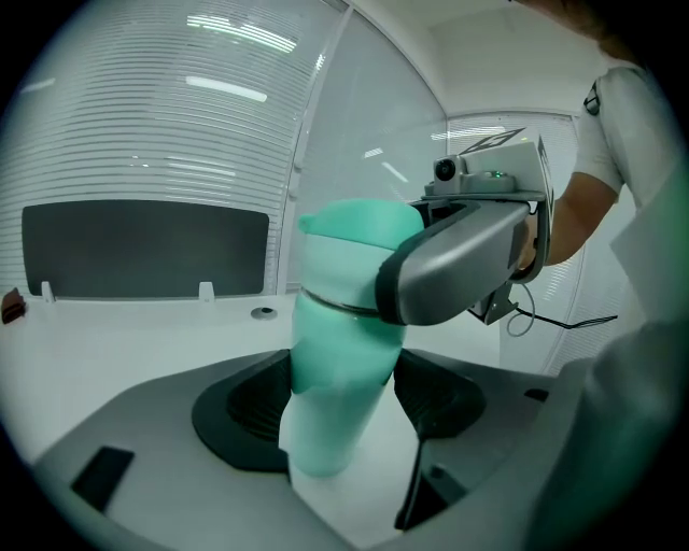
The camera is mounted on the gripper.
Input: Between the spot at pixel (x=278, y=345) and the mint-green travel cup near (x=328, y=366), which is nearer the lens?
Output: the mint-green travel cup near (x=328, y=366)
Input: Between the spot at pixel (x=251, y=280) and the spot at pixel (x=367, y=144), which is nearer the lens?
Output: the spot at pixel (x=251, y=280)
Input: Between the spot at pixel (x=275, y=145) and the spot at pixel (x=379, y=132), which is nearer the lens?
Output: the spot at pixel (x=275, y=145)
